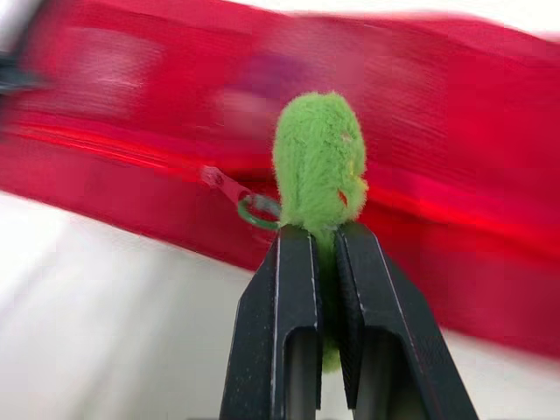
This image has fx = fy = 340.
> Let me check the distance from the point at [104, 286] to the point at [331, 338]. Report lengths in cm. No need to be exact.
approximately 13 cm
> nearer the camera? the point at [286, 130] or the point at [104, 286]
the point at [286, 130]
> depth of the point at [113, 230] relative to the point at [170, 299], how much more
Report lengths in cm. No need to be exact.
approximately 2 cm
> If I'm looking through this camera, how far away is the point at [131, 253] (cm)? No need to be exact.
approximately 16 cm
> The point at [276, 162] — depth (cm)? No need to be exact.
approximately 10 cm
